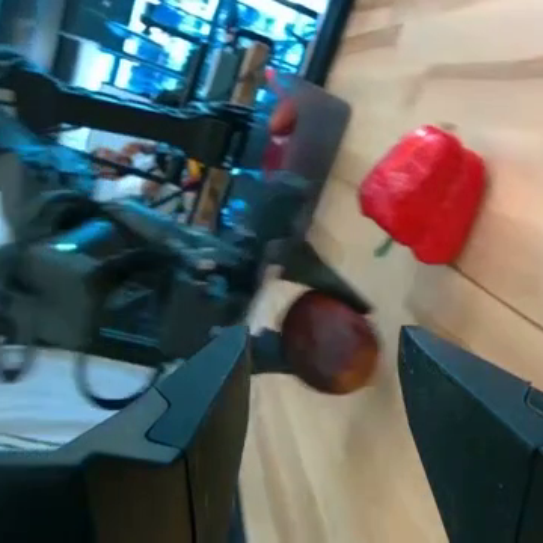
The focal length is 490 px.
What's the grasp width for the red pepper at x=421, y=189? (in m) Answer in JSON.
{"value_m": 0.067}
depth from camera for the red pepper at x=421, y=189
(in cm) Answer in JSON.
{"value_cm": 28.7}
